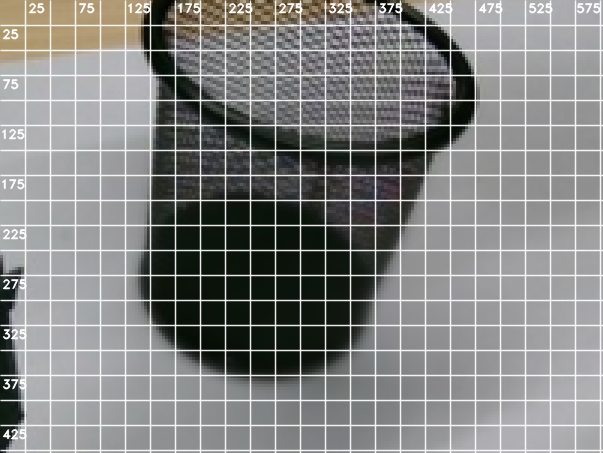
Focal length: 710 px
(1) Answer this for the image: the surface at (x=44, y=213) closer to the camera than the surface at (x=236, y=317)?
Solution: Nope.
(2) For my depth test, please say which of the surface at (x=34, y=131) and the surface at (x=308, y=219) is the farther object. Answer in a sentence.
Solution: I'd go with the surface at (x=34, y=131).
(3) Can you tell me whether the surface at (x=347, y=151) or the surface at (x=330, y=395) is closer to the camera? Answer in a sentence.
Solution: The surface at (x=347, y=151) is closer to the camera.
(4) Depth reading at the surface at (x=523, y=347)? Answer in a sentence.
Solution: That's 0.263 m.
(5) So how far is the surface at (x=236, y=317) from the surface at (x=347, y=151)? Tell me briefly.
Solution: Around 0.073 m.
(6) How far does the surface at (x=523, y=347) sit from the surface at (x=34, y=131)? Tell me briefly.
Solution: About 0.212 m apart.
